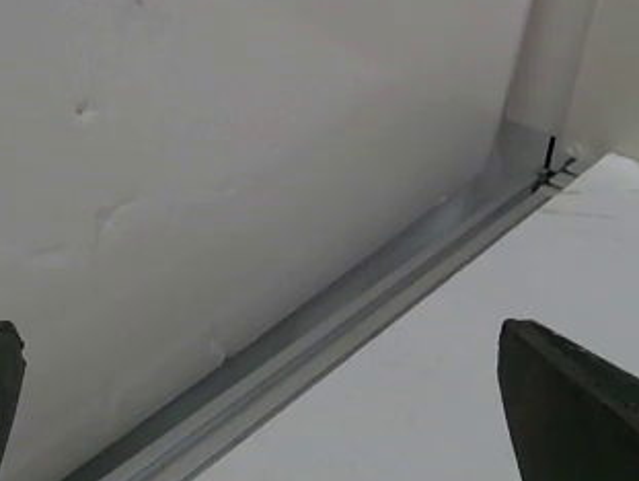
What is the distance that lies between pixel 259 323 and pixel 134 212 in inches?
6.64

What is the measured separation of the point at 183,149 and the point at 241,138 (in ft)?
0.145

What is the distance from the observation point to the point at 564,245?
1.840ft

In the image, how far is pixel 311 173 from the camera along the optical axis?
1.691 ft

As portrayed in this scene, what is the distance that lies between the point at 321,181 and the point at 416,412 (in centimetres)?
17.3

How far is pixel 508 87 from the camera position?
2.356ft

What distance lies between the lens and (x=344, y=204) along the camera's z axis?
1.865 feet

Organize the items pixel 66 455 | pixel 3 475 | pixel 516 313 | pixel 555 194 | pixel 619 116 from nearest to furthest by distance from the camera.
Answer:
pixel 3 475, pixel 66 455, pixel 516 313, pixel 555 194, pixel 619 116

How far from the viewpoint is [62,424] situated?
424 millimetres

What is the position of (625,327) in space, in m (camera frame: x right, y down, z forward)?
(0.185, 0.053, 0.492)

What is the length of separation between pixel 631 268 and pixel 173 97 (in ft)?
1.088

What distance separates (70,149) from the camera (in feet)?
1.145

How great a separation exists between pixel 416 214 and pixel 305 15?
0.270 m

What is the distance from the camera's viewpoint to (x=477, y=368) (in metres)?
0.456

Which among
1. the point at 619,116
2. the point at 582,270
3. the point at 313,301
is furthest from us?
the point at 619,116

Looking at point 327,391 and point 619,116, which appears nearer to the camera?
point 327,391

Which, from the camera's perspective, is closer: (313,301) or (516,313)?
(516,313)

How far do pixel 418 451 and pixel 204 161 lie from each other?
18.6 cm

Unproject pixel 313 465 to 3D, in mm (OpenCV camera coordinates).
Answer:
(-3, 110, 393)

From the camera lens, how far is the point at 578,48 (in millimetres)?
673

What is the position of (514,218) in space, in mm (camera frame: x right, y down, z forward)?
(141, -16, 590)

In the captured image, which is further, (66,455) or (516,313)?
(516,313)

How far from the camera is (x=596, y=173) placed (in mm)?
645
